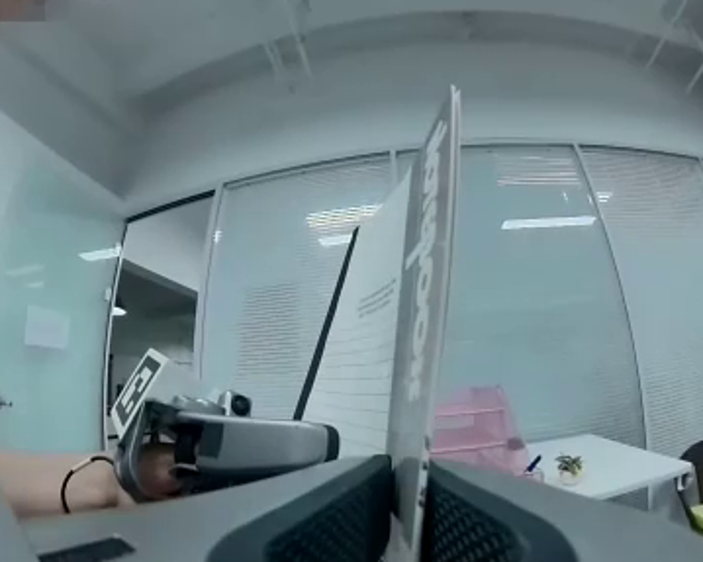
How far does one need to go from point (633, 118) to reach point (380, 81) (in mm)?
1723

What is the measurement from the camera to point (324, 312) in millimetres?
1408

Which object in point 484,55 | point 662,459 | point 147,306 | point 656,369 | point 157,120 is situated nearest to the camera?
point 662,459

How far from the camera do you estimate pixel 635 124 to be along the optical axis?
1.292m

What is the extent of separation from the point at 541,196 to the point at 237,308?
66.32 inches

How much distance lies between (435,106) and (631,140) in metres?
1.257

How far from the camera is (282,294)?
1496 mm

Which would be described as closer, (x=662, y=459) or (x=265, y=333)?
(x=662, y=459)

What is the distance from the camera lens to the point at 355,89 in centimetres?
187.0

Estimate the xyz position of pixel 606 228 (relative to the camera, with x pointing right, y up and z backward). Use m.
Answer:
(1.275, 0.310, -1.172)

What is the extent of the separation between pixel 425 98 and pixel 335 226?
102.2 centimetres

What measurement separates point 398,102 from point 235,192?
1.149 metres

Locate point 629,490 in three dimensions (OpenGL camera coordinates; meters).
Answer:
(0.627, -0.478, -0.391)

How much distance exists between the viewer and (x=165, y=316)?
6.698 feet

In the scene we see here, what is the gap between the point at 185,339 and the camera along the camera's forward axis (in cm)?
192.1

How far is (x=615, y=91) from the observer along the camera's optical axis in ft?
4.634

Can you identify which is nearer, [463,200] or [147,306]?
[463,200]

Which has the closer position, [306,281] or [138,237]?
[306,281]

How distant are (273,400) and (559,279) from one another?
146.4cm

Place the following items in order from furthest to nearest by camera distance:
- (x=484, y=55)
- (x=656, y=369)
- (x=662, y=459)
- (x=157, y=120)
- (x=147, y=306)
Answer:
1. (x=157, y=120)
2. (x=147, y=306)
3. (x=484, y=55)
4. (x=656, y=369)
5. (x=662, y=459)

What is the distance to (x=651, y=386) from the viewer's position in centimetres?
86.4

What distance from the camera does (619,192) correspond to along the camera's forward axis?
1.211 m

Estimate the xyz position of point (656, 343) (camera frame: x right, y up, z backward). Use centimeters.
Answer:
(141.3, -25.9, -91.6)
